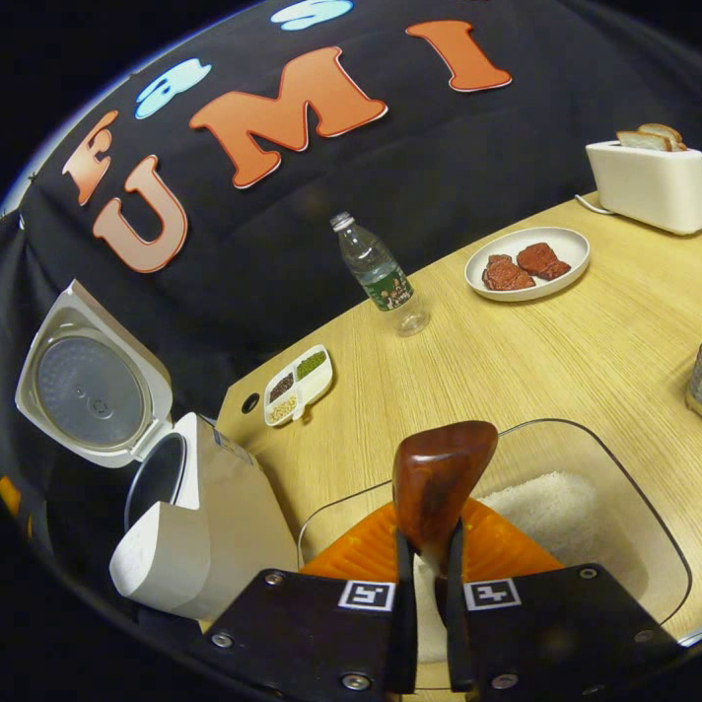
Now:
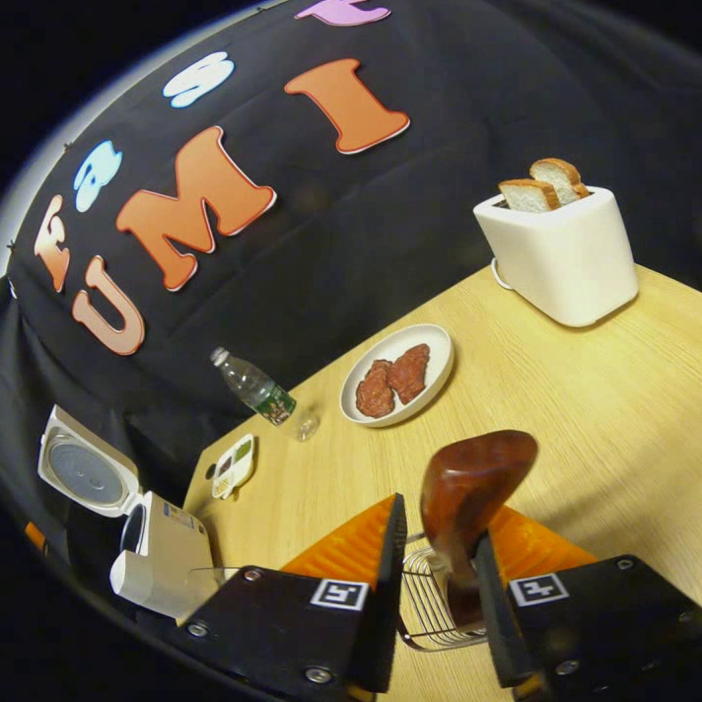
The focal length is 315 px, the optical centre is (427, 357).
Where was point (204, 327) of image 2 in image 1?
[267, 231]
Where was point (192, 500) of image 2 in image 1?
[231, 436]
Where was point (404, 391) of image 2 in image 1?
[546, 271]
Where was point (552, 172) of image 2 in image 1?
[663, 132]
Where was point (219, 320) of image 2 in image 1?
[289, 222]
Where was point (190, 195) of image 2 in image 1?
[293, 98]
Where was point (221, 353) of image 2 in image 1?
[344, 219]
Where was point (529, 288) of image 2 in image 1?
[640, 205]
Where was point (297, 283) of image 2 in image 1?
[389, 192]
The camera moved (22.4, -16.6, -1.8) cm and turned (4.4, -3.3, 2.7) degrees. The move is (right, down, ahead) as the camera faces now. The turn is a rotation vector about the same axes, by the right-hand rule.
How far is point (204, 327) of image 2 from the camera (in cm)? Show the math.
Same point in image 1: (267, 231)
Lens distortion: too large to triangulate
Estimated depth ~ 64.7 cm
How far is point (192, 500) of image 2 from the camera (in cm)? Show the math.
Same point in image 1: (231, 436)
Lens distortion: too large to triangulate
Estimated depth ~ 58.7 cm
